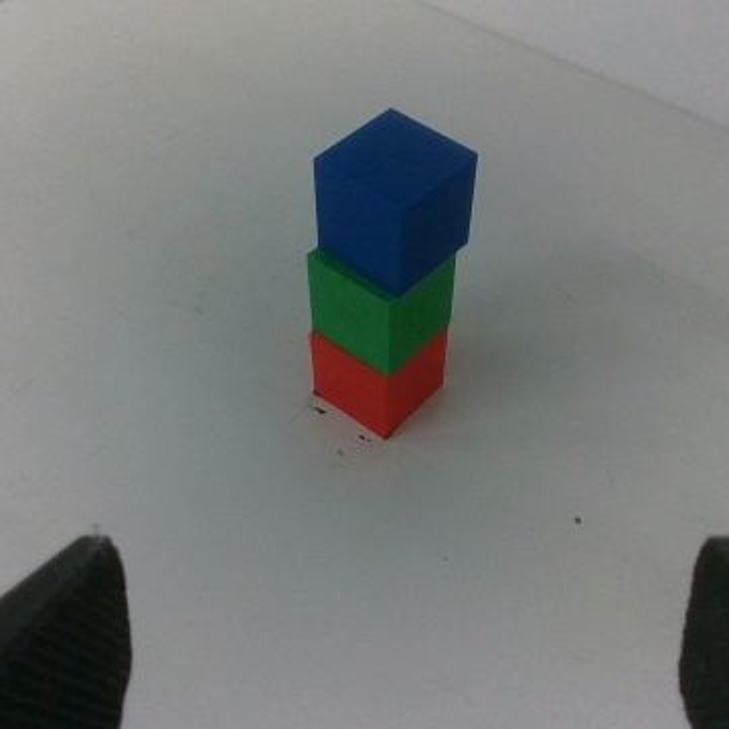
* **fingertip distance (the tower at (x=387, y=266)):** 276 mm
